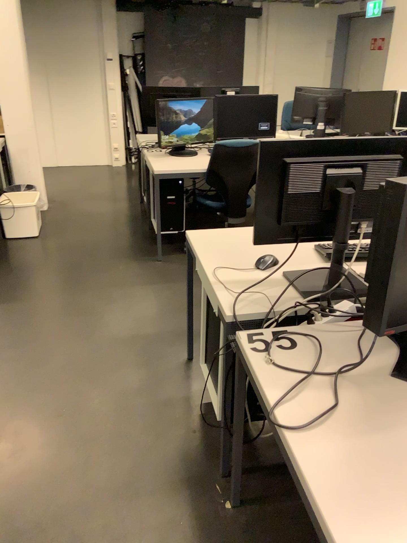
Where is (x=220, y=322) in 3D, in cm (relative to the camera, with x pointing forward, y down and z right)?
(150, 19, 6)

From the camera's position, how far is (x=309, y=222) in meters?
1.52

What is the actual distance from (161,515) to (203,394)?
640mm

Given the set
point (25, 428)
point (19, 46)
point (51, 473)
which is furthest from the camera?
point (19, 46)

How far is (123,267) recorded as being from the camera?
3.47m

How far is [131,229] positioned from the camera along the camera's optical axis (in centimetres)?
425

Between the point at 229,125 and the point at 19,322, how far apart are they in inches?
93.1

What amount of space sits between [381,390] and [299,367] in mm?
209

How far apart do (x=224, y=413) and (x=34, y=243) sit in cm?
287

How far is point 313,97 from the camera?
4574mm

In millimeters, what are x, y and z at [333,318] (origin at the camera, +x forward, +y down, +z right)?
(1448, 169, 418)

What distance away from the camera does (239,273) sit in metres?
1.71

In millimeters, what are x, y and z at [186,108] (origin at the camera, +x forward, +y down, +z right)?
(3707, -1293, -132)

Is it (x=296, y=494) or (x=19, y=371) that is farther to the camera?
(x=19, y=371)

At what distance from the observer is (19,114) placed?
4383 mm

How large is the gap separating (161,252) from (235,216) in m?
0.73

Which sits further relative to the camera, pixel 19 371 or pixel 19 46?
pixel 19 46

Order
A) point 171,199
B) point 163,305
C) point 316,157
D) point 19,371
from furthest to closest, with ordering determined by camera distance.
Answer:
1. point 171,199
2. point 163,305
3. point 19,371
4. point 316,157

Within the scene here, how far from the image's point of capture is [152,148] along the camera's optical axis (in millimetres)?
3920

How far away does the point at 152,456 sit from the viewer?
1.83 meters

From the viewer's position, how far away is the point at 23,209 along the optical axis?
3932 mm

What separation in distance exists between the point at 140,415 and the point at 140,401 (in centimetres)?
10

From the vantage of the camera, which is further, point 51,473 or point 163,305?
point 163,305
